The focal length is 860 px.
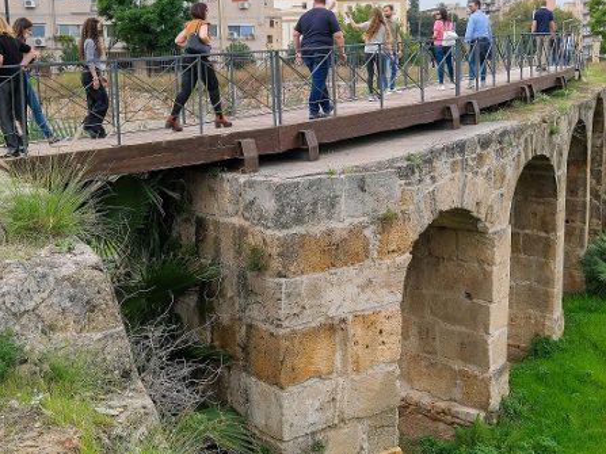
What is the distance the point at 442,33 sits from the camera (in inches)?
578

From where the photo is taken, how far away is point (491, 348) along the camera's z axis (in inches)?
407

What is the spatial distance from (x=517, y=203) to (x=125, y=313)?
27.8 feet

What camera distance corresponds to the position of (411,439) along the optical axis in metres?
10.2

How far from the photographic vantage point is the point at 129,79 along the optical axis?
8538 mm

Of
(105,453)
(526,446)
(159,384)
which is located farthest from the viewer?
(526,446)

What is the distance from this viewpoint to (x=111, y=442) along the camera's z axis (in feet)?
13.6

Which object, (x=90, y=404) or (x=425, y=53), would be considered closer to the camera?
(x=90, y=404)

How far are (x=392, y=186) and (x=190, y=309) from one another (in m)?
2.18

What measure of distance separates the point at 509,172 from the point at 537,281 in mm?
3802

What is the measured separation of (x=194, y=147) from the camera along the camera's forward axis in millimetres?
7424

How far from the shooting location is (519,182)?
1351cm

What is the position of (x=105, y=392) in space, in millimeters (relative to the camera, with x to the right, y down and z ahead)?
(-1068, 893, 4666)

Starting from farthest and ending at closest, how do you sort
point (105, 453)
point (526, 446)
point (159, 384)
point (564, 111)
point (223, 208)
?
1. point (564, 111)
2. point (526, 446)
3. point (223, 208)
4. point (159, 384)
5. point (105, 453)

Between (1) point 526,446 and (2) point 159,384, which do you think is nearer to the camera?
(2) point 159,384

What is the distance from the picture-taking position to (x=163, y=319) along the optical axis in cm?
735

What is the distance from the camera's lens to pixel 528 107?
509 inches

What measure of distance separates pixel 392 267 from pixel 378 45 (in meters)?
3.31

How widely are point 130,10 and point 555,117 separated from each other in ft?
64.8

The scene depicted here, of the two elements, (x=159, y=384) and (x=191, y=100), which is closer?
(x=159, y=384)

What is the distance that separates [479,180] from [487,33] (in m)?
4.92

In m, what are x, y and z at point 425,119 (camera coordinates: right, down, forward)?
(1.45, -1.27, 10.15)

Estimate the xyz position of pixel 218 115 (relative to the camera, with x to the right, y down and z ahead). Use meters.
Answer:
(-0.80, -1.06, 8.24)
